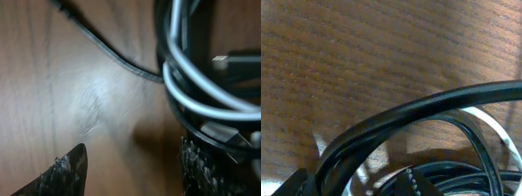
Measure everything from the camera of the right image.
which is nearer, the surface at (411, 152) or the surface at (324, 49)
surface at (324, 49)
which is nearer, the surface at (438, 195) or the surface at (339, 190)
surface at (438, 195)
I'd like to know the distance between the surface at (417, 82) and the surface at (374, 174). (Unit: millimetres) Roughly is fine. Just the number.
41
